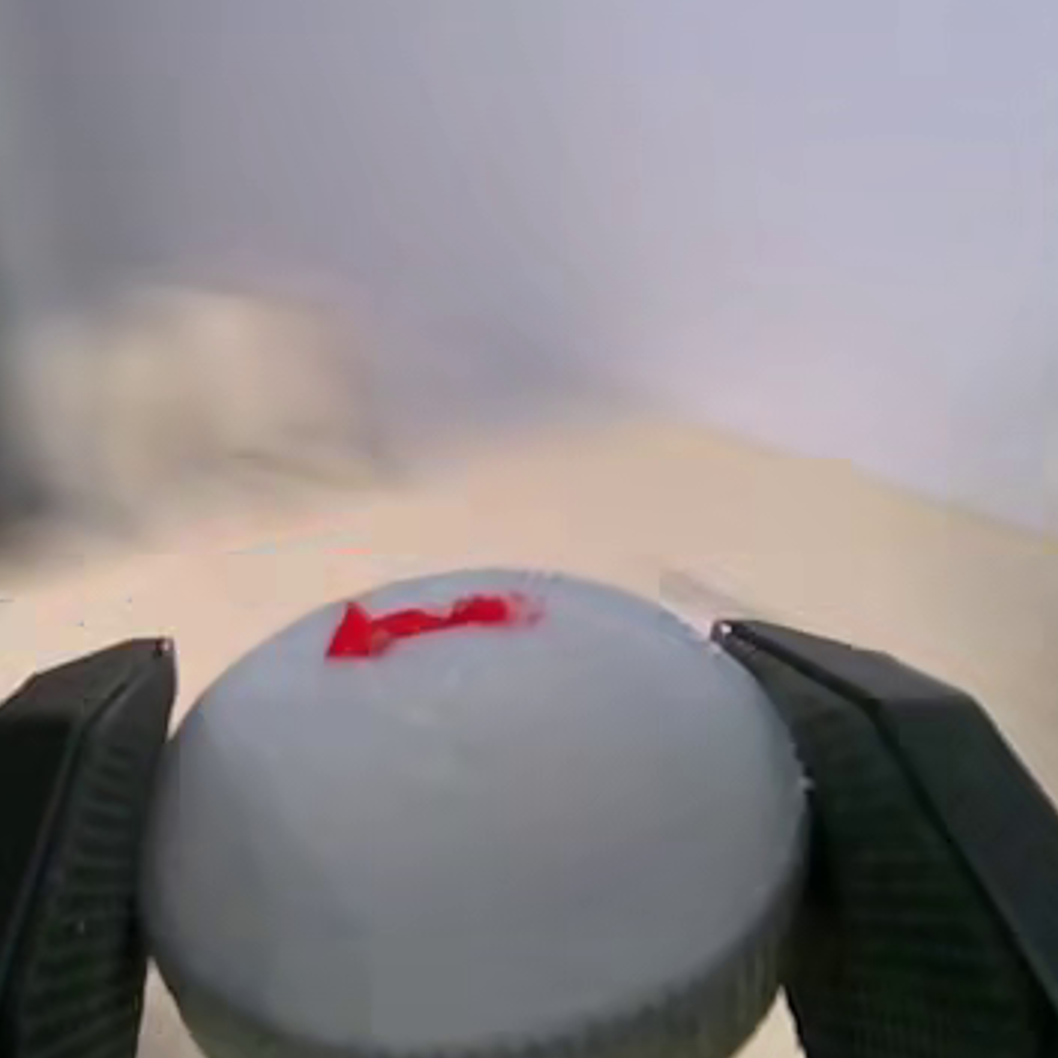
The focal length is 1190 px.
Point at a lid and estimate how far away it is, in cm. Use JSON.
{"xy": [469, 888], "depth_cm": 7.3}
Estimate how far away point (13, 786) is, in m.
0.071
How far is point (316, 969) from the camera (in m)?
0.072
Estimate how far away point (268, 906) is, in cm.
7.5
